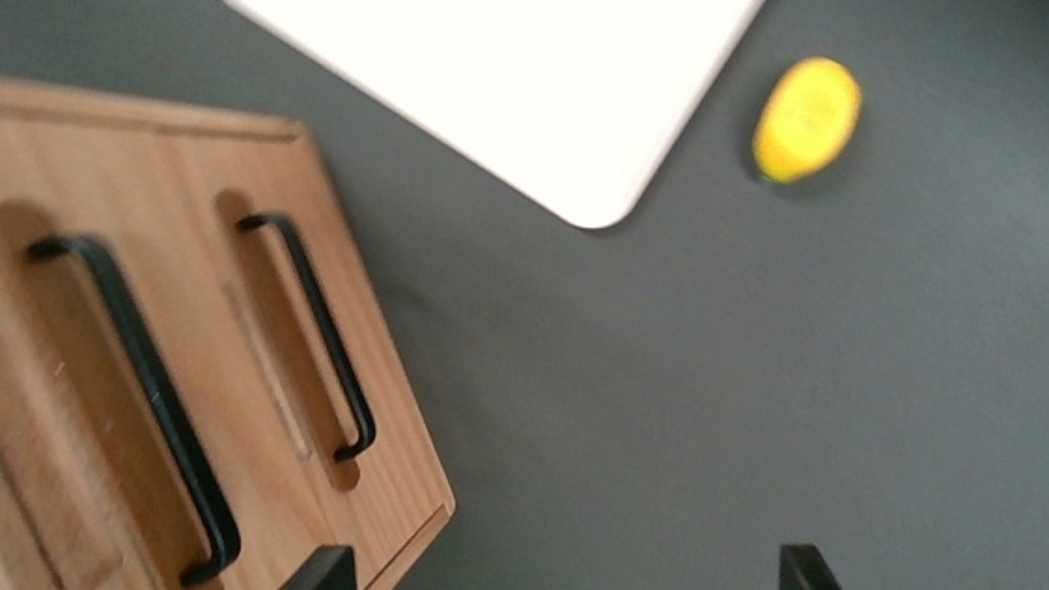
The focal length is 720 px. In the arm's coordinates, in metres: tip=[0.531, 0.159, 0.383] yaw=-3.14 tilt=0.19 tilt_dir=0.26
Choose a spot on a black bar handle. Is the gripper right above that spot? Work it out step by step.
Black bar handle: pixel (155, 383)
Going straight down, the gripper lands at: (691, 288)
Gap right in the image ≈ -0.223 m
Gap up in the image ≈ -0.006 m
Image right, in the arm's axes = (cos(yaw), sin(yaw)) = (cos(-3.14), sin(-3.14)) = (-1.000, -0.002)
Image up, in the arm's axes = (-sin(yaw), cos(yaw)) = (0.002, -1.000)
Move = gap right * image right + gap up * image up = -0.223 * (-1.000, -0.002) + (-0.006) * (0.002, -1.000) = (0.223, 0.006) m
Target = tip + move = (0.531, 0.159) + (0.223, 0.006) = (0.754, 0.165) m
Length of the move = sqrt(0.223^2 + 0.006^2) = 0.223 m
Lined up (within 0.02 m)? 0.223 >= 0.02, so no
